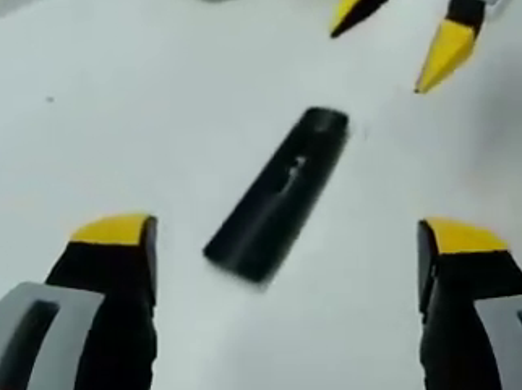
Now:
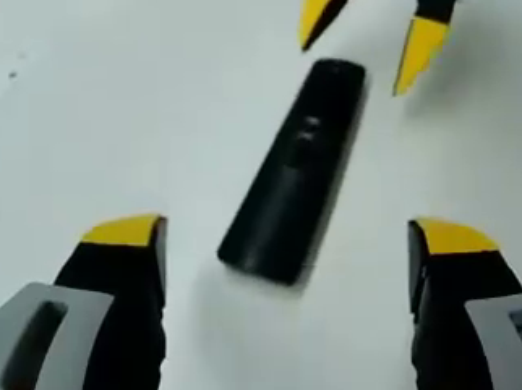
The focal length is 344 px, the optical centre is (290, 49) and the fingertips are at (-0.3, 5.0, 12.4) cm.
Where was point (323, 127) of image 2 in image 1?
[305, 165]
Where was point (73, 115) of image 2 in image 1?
[93, 139]
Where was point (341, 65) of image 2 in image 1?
[330, 115]
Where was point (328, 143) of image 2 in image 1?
[305, 178]
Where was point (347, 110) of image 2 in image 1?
[328, 152]
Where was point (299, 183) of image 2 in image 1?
[278, 206]
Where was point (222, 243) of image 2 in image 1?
[211, 246]
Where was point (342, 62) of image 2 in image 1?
[332, 112]
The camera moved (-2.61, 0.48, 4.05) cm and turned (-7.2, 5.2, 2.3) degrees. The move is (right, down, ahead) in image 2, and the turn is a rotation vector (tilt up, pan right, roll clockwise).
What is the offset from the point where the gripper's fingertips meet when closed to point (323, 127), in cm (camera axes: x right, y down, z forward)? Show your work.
Same point in image 1: (305, 165)
Lens distortion: small
Without the rotation = (305, 165) rotated by (7.2, -5.2, -2.3) degrees = (277, 118)
Parallax in x = 277 - 323 = -46 px
Pixels from centre = 277 - 290 = -13 px
Depth = (focal length * move right - pixels from centre * move ahead) / parallax = (344 * (-2.61) - (-13) * 4.05) / (-46) = (-897.84 - (-52.65)) / (-46) = -845.19 / (-46) = 18.4 cm
Right of the camera = (x - centre x) * depth / focal length = (323 - 290) * 18.4 / 344 = 1.8 cm
Down from the camera = (y - centre y) * depth / focal length = (127 - 49) * 18.4 / 344 = 4.2 cm
Offset = (right, down, depth) - fingertips = (1.8, 4.2, 18.4) - (-0.3, 5.0, 12.4) = (2.1, -0.8, 6.0) cm
Between the fingers? no
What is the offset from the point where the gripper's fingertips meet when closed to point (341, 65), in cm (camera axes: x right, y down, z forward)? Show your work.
Same point in image 1: (330, 115)
Lens distortion: small
Without the rotation = (330, 115) rotated by (7.2, -5.2, -2.3) degrees = (300, 70)
Parallax in x = 300 - 341 = -41 px
Pixels from centre = 300 - 290 = 10 px
Depth = (focal length * move right - pixels from centre * move ahead) / parallax = (344 * (-2.61) - 10 * 4.05) / (-41) = (-897.84 - 40.5) / (-41) = -938.34 / (-41) = 22.9 cm
Right of the camera = (x - centre x) * depth / focal length = (341 - 290) * 22.9 / 344 = 3.4 cm
Down from the camera = (y - centre y) * depth / focal length = (65 - 49) * 22.9 / 344 = 1.1 cm
Offset = (right, down, depth) - fingertips = (3.4, 1.1, 22.9) - (-0.3, 5.0, 12.4) = (3.7, -3.9, 10.5) cm
Between the fingers? no
